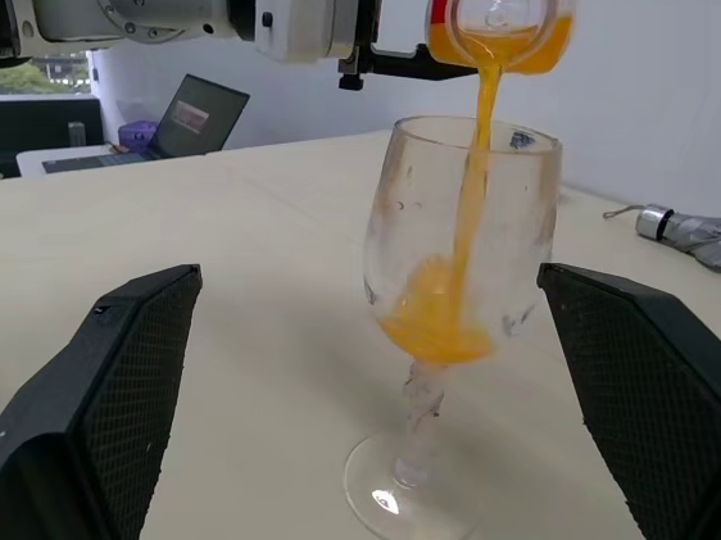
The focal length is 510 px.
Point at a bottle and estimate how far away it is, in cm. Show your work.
Location: (500, 7)
Opposite edges: (430, 1), (574, 20)
Size in pixels = √((574 − 430)² + (20 − 1)²) = 145 px
Actual size ≈ 5.4 cm
Distance = focal length × actual size / size in pixels = 510 × 5.4 / 145 = 19.0 cm
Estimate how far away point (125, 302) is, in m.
0.08
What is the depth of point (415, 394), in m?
0.22
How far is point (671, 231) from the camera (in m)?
0.53
